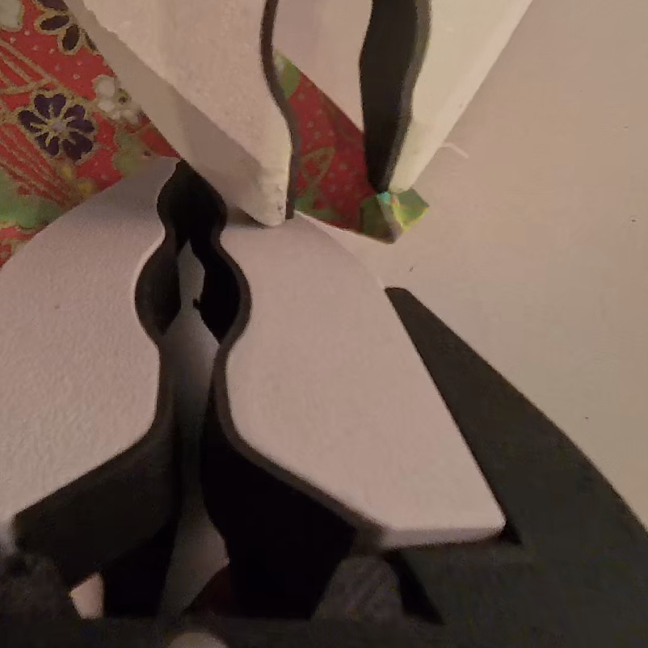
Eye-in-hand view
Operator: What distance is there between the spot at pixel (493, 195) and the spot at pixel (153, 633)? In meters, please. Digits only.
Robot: 0.149
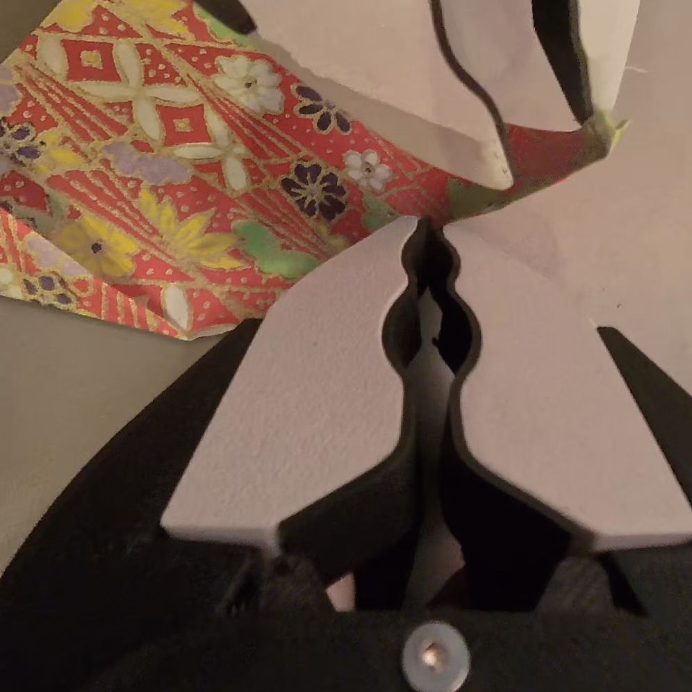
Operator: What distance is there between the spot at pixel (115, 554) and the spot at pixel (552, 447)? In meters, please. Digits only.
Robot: 0.052
